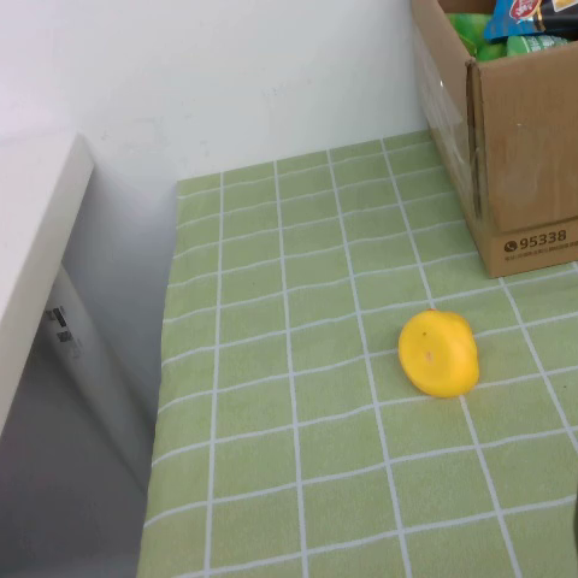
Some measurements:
Query: Quick check: width of the yellow rubber duck at (438, 352)? [centimetres]
Result: 5.0
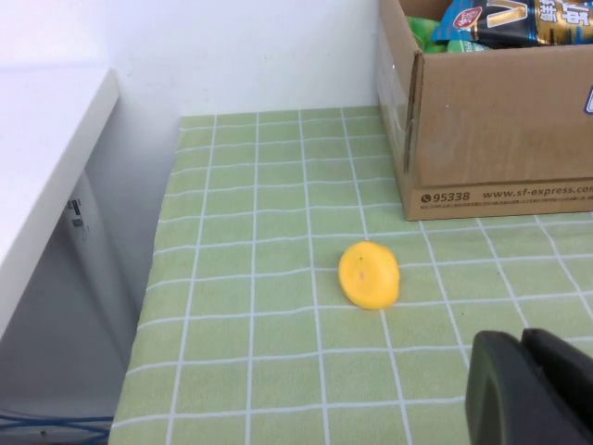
Query: Quick check: width of the yellow duck at (370, 274)? [centimetres]
Result: 4.8
